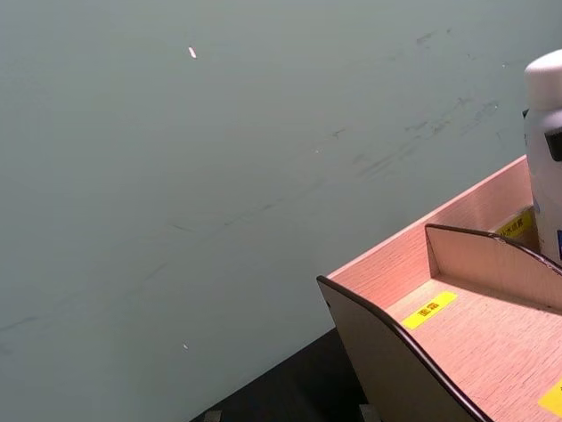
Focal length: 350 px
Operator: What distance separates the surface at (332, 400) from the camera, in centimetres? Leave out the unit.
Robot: 35.2
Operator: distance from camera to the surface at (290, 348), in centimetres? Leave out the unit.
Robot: 44.9
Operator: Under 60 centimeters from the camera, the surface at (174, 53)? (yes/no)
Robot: Yes.
